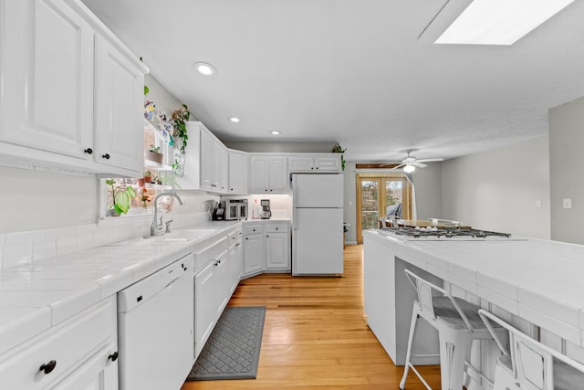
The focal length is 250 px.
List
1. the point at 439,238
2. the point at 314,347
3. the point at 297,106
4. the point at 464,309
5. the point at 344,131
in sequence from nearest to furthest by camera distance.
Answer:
1. the point at 464,309
2. the point at 439,238
3. the point at 314,347
4. the point at 297,106
5. the point at 344,131

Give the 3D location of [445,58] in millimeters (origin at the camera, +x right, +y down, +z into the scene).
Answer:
(1254, -1109, 2059)

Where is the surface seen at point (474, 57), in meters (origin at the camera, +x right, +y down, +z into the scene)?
(1.49, -1.11, 2.05)

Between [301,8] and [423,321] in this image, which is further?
[423,321]

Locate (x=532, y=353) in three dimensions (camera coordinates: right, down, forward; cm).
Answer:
(73, 48, 76)

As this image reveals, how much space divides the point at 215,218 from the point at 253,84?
90.9 inches

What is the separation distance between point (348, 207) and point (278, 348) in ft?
17.9

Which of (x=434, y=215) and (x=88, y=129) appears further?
(x=434, y=215)

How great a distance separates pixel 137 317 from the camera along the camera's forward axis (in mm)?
1062

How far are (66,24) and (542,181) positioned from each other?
269 inches

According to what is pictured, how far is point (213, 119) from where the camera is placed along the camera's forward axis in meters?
3.53

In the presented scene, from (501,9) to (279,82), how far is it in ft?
5.48

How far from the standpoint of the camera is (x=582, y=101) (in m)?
2.90

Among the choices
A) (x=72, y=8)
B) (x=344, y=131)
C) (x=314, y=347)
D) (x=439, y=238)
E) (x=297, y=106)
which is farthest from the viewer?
(x=344, y=131)

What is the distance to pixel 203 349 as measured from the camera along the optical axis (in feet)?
6.82

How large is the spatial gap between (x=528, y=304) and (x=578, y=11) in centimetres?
194

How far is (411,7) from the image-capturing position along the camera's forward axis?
1497 millimetres

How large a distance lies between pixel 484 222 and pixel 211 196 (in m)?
6.39

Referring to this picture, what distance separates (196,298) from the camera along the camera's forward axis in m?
1.78

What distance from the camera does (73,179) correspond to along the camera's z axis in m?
1.43

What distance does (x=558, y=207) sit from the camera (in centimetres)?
318

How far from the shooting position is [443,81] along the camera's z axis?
2461 mm

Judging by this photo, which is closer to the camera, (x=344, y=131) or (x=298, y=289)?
(x=298, y=289)
